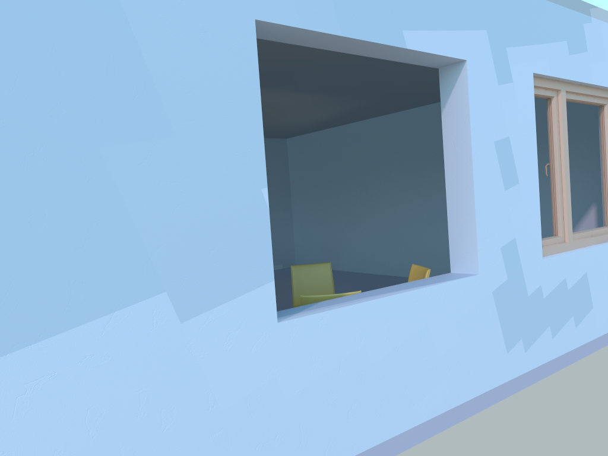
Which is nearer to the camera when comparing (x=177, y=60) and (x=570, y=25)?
(x=177, y=60)

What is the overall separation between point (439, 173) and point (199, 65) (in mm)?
5807

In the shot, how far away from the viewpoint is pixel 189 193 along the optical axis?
1976mm

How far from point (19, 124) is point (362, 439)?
1.98m

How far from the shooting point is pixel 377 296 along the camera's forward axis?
105 inches

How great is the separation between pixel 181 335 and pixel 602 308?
11.8 ft

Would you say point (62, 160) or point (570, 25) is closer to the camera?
point (62, 160)

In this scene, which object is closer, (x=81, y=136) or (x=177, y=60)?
(x=81, y=136)

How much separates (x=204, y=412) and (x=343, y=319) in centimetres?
77

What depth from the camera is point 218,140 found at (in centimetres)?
205

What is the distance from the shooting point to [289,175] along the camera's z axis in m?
10.3

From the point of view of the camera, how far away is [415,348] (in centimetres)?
277

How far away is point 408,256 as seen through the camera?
7857 millimetres

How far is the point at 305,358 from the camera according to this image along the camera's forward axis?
2.31 meters

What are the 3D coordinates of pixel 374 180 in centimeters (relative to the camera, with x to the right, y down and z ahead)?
(112, -75, 831)

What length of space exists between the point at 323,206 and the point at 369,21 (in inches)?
271

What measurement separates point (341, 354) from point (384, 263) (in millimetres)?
5953

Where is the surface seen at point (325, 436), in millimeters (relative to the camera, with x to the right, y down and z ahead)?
(98, 941, 2381)

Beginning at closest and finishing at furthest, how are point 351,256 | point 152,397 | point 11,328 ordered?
point 11,328
point 152,397
point 351,256

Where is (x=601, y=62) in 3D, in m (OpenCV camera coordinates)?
(2.37, -1.32, 4.21)

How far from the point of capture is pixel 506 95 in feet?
11.0

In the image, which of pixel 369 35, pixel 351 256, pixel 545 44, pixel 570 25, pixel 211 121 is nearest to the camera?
pixel 211 121

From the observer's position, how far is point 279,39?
245 cm
